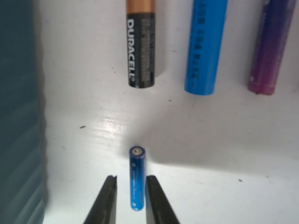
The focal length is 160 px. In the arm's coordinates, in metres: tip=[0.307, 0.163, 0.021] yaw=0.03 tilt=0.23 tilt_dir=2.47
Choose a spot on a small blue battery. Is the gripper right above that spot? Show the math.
Small blue battery: pixel (136, 179)
Going straight down, the gripper lands at: (127, 185)
Gap right in the picture ≈ 0.005 m
Gap up in the picture ≈ 0.005 m
Picture right, in the arm's axes = (cos(yaw), sin(yaw)) = (cos(0.03), sin(0.03)) = (1.000, 0.030)
Picture up, in the arm's axes = (-sin(yaw), cos(yaw)) = (-0.030, 1.000)
Move = gap right · picture right + gap up · picture up = 0.005 · (1.000, 0.030) + 0.005 · (-0.030, 1.000) = (0.005, 0.005) m
Goal = tip + move = (0.307, 0.163) + (0.005, 0.005) = (0.312, 0.168) m
Length of the move = √(0.005² + 0.005²) = 0.007 m
Lined up (within 0.02 m)? 0.007 < 0.02, so yes
